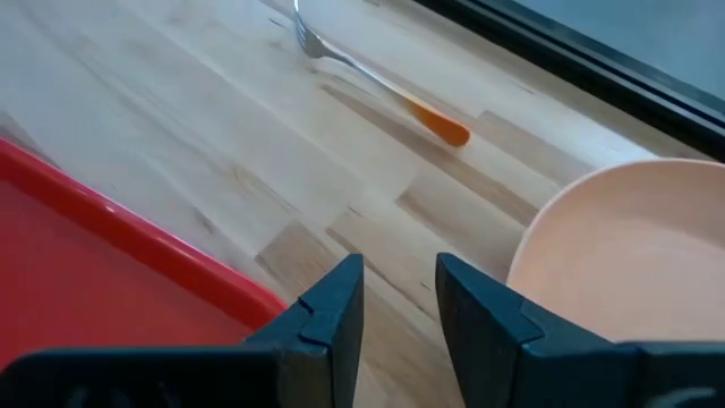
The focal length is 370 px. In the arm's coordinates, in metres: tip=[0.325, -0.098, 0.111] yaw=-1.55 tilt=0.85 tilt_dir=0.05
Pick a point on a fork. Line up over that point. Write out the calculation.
Fork: at (444, 126)
Going straight down, the gripper lands at: (393, 334)
Gap right in the picture ≈ 0.042 m
Gap up in the picture ≈ 0.144 m
Picture right, in the arm's axes = (cos(yaw), sin(yaw)) = (cos(-1.55), sin(-1.55)) = (0.021, -1.000)
Picture up, in the arm's axes = (-sin(yaw), cos(yaw)) = (1.000, 0.021)
Move = gap right * picture right + gap up * picture up = 0.042 * (0.021, -1.000) + 0.144 * (1.000, 0.021) = (0.145, -0.039) m
New position = tip + move = (0.325, -0.098) + (0.145, -0.039) = (0.470, -0.137) m
Distance to move = sqrt(0.145^2 + (-0.039)^2) = 0.150 m
Already lined up (within 0.02 m)? 0.150 >= 0.02, so no
